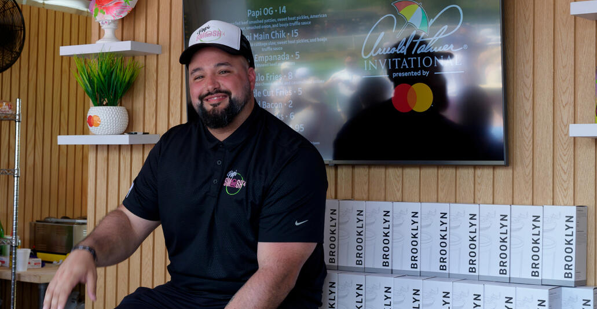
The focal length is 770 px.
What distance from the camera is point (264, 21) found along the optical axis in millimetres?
3090

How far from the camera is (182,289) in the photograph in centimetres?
251

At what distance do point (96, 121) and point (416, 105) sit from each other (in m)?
1.41

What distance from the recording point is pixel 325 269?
2.57 m

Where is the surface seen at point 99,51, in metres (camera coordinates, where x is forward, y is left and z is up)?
(3.33, 0.86, 0.45)

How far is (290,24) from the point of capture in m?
3.03

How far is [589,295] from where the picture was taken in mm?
2430

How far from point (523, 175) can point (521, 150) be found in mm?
86

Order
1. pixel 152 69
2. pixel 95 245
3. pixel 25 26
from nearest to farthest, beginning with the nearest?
pixel 95 245, pixel 152 69, pixel 25 26

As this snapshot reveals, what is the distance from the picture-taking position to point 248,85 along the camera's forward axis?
8.22ft

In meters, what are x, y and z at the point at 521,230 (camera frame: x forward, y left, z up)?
(2.56, -0.74, -0.25)

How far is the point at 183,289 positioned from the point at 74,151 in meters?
3.82

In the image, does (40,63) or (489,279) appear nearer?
(489,279)

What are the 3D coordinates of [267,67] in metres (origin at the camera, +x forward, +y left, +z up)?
(3.09, 0.12, 0.35)

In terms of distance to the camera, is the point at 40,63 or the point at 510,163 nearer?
the point at 510,163

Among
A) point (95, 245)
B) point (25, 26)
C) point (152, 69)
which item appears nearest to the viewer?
point (95, 245)

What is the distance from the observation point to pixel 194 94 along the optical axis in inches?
97.4

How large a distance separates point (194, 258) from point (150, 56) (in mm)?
1304

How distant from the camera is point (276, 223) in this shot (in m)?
2.26

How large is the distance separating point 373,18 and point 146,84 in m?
1.15

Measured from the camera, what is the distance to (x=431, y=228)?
2708mm

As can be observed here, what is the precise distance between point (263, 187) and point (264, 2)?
1.03 metres

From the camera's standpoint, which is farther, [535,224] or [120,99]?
[120,99]
